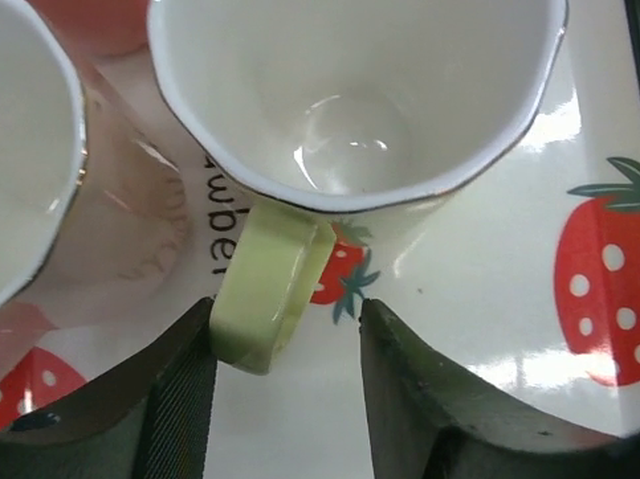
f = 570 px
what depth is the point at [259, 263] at Around 126 millimetres
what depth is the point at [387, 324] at Around 124 millimetres
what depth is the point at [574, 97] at Around 222 millimetres
